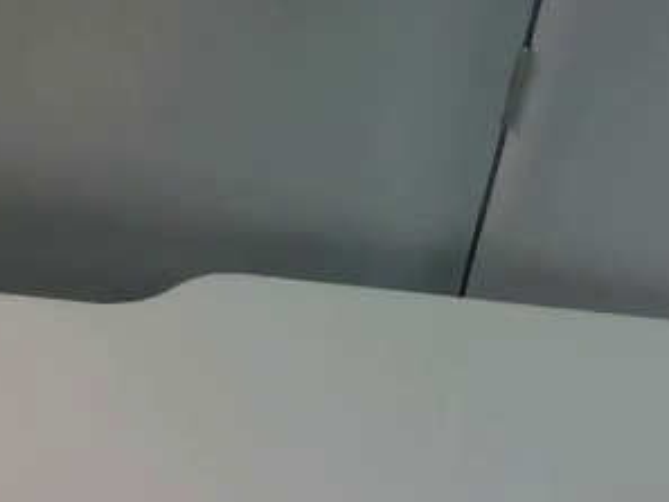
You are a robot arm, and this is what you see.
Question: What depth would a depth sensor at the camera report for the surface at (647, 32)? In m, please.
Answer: Roughly 0.627 meters.

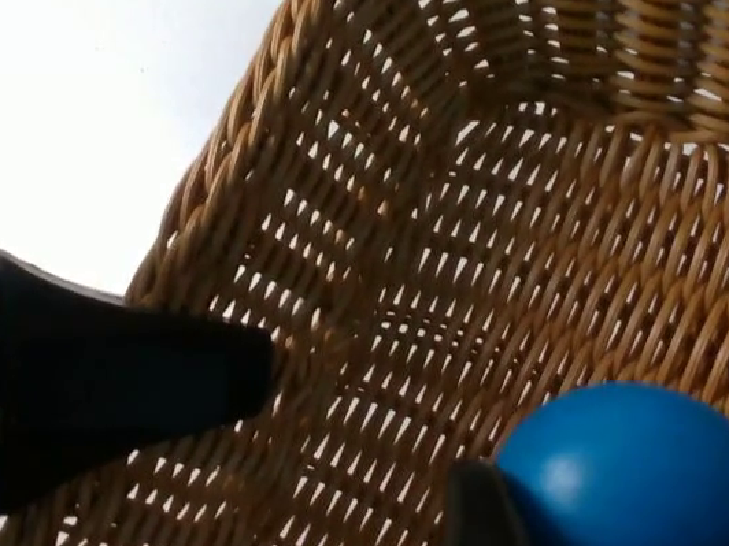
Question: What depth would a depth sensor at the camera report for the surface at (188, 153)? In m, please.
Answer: Roughly 0.480 meters.

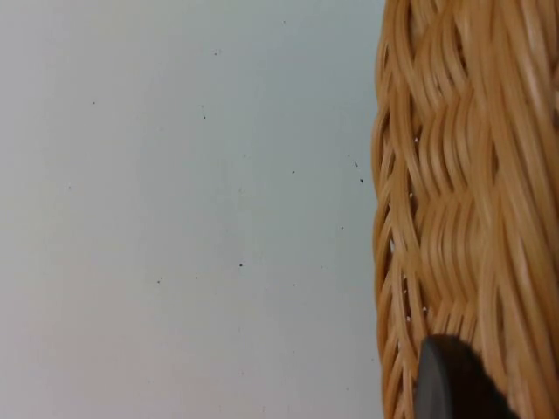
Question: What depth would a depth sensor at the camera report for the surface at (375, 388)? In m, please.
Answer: Roughly 0.308 meters.

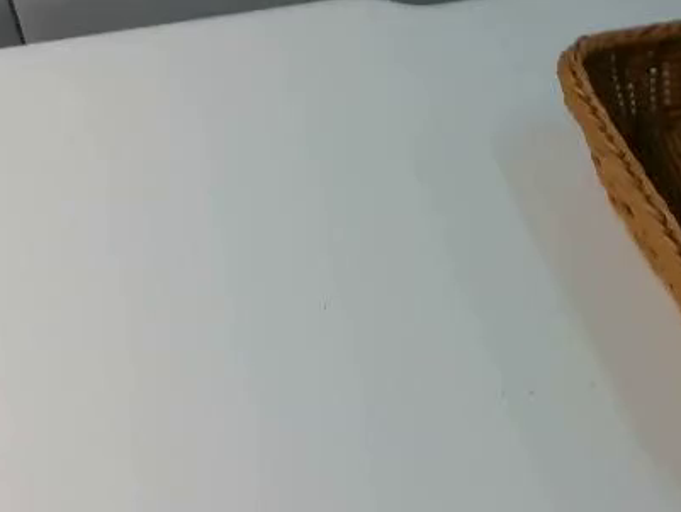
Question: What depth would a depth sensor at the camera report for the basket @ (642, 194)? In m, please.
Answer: Roughly 0.517 meters.

